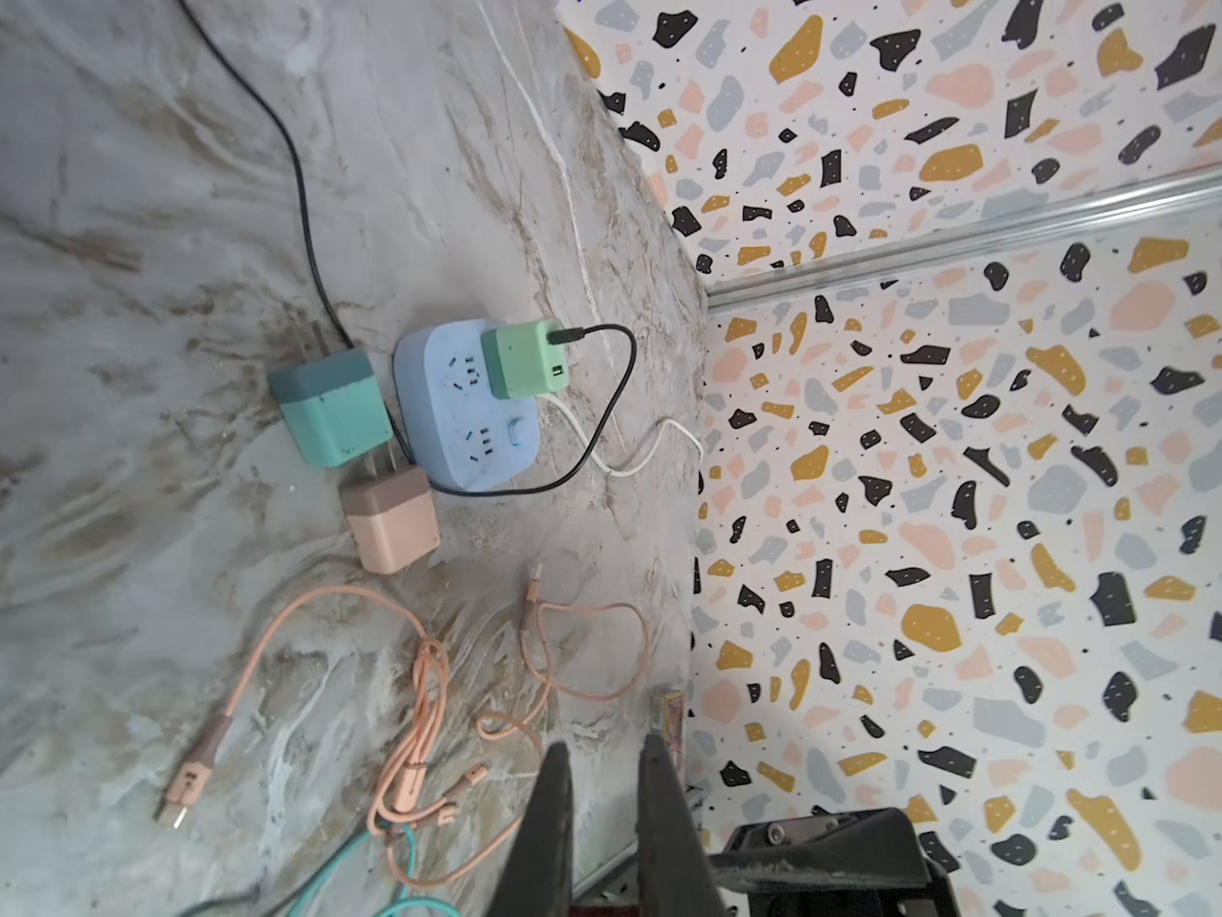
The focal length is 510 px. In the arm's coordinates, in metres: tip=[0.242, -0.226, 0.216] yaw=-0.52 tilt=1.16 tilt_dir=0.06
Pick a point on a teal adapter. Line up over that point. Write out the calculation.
Teal adapter: at (325, 393)
Spot straight below the gripper: (113, 642)
Gap right in the picture ≈ 0.062 m
Gap up in the picture ≈ 0.095 m
Picture right, in the arm's axes = (cos(yaw), sin(yaw)) = (cos(-0.52), sin(-0.52)) = (0.868, -0.497)
Picture up, in the arm's axes = (-sin(yaw), cos(yaw)) = (0.497, 0.868)
Move = gap right × picture right + gap up × picture up = 0.062 × (0.868, -0.497) + 0.095 × (0.497, 0.868) = (0.101, 0.052) m
Target = tip + move = (0.242, -0.226) + (0.101, 0.052) = (0.343, -0.174) m
Distance to move = √(0.101² + 0.052²) = 0.114 m
Lined up to begin with (within 0.02 m)? 0.114 ≥ 0.02, so no
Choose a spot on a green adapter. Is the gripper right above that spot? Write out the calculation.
Green adapter: at (524, 361)
Spot straight below the gripper: (113, 642)
Gap right in the picture ≈ 0.163 m
Gap up in the picture ≈ 0.128 m
Picture right, in the arm's axes = (cos(yaw), sin(yaw)) = (cos(-0.52), sin(-0.52)) = (0.868, -0.497)
Picture up, in the arm's axes = (-sin(yaw), cos(yaw)) = (0.497, 0.868)
Move = gap right × picture right + gap up × picture up = 0.163 × (0.868, -0.497) + 0.128 × (0.497, 0.868) = (0.205, 0.030) m
Target = tip + move = (0.242, -0.226) + (0.205, 0.030) = (0.447, -0.196) m
Distance to move = √(0.205² + 0.030²) = 0.207 m
Lined up (within 0.02 m)? 0.207 ≥ 0.02, so no
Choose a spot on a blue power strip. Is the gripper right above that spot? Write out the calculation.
Blue power strip: at (473, 434)
Spot straight below the gripper: (113, 642)
Gap right in the picture ≈ 0.155 m
Gap up in the picture ≈ 0.088 m
Picture right, in the arm's axes = (cos(yaw), sin(yaw)) = (cos(-0.52), sin(-0.52)) = (0.868, -0.497)
Picture up, in the arm's axes = (-sin(yaw), cos(yaw)) = (0.497, 0.868)
Move = gap right × picture right + gap up × picture up = 0.155 × (0.868, -0.497) + 0.088 × (0.497, 0.868) = (0.178, -0.001) m
Target = tip + move = (0.242, -0.226) + (0.178, -0.001) = (0.420, -0.227) m
Distance to move = √(0.178² + (-0.001)²) = 0.178 m
Lined up (within 0.02 m)? 0.178 ≥ 0.02, so no
